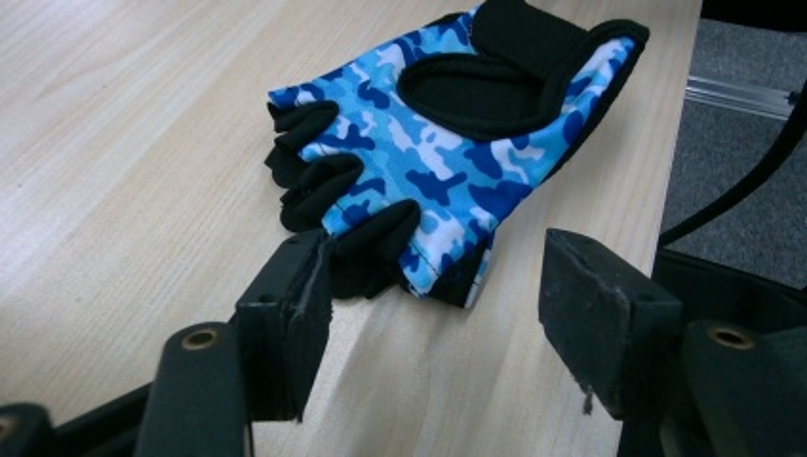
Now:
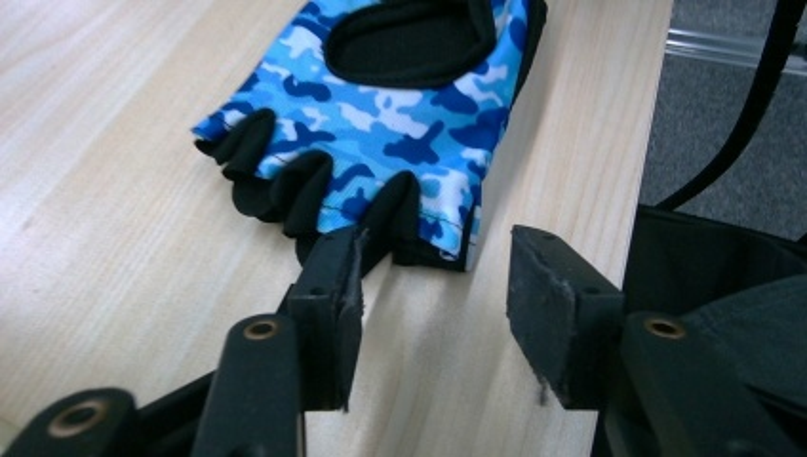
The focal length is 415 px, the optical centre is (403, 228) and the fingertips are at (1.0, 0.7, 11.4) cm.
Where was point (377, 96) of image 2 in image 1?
[425, 128]
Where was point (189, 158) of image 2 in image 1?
[230, 180]
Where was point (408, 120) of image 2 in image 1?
[440, 161]
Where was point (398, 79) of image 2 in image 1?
[450, 121]
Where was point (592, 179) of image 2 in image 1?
[613, 225]
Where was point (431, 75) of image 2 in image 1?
[477, 128]
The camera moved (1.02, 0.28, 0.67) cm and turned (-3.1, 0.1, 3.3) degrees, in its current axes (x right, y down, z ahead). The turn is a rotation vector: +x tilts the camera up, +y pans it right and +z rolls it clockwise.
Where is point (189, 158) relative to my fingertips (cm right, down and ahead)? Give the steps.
In image 1: (230, 180)
Lens distortion: small
With the camera's turn undone = (230, 180) rotated by (3.1, -0.1, -3.3) degrees = (225, 167)
Shift in x = 225 - 189 = 36 px
Pixels from centre = 225 - 403 = -178 px
Depth = (focal length * move right - pixels from centre * move ahead) / shift = (415 * 1.02 - (-178) * 0.67) / 36 = (423.3 - (-119.26)) / 36 = 542.56 / 36 = 15.1 cm
Right of the camera = (x - centre x) * depth / focal length = (189 - 403) * 15.1 / 415 = -7.8 cm
Down from the camera = (y - centre y) * depth / focal length = (158 - 228) * 15.1 / 415 = -2.5 cm
Offset = (right, down, depth) - fingertips = (-7.8, -2.5, 15.1) - (1.0, 0.7, 11.4) = (-8.8, -3.2, 3.7) cm
Between the fingers? no
